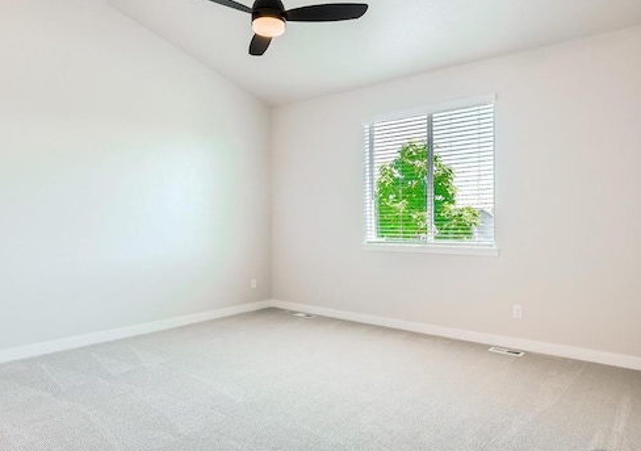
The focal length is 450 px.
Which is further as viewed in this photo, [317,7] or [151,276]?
[151,276]

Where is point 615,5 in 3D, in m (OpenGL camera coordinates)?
(2.23, 1.66, -3.45)

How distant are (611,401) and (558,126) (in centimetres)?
228

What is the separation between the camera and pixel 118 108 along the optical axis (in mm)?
4678

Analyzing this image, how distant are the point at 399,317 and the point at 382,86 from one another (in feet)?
8.66

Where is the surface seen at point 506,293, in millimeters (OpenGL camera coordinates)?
(1766, -651, -4258)

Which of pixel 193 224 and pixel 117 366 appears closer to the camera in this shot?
pixel 117 366

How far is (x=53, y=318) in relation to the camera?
4165mm

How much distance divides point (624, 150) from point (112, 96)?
15.5ft

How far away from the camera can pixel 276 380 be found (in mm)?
3333

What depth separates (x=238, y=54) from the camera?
5069 millimetres

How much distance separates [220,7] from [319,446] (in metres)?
3.85

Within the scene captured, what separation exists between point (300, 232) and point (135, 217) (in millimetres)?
2076

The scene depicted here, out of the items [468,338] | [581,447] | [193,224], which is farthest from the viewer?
[193,224]

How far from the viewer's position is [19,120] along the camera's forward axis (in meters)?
3.98

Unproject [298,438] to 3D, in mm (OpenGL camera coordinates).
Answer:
(-118, -1157, -2409)

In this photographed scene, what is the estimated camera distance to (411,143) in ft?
16.3

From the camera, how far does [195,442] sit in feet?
7.76

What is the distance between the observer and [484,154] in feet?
14.6

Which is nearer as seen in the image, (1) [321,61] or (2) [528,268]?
(2) [528,268]

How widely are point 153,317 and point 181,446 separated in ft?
9.34

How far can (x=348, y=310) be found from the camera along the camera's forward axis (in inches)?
216

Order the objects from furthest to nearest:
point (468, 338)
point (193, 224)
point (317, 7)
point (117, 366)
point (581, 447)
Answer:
point (193, 224) → point (468, 338) → point (117, 366) → point (317, 7) → point (581, 447)
